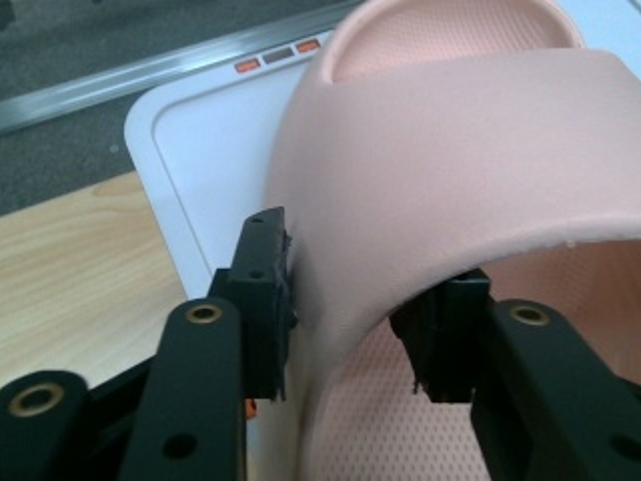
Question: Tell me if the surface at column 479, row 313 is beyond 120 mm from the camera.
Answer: no

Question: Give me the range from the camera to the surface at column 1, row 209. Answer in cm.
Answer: The depth of the surface at column 1, row 209 is 95 cm.

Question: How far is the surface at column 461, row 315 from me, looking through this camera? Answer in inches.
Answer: Measured from the camera, the surface at column 461, row 315 is 3 in away.

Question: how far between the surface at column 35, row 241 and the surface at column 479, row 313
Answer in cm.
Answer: The distance from the surface at column 35, row 241 to the surface at column 479, row 313 is 32 cm.

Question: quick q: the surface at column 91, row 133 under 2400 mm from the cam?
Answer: yes

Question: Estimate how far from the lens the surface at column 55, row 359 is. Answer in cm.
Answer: The distance between the lens and the surface at column 55, row 359 is 28 cm.

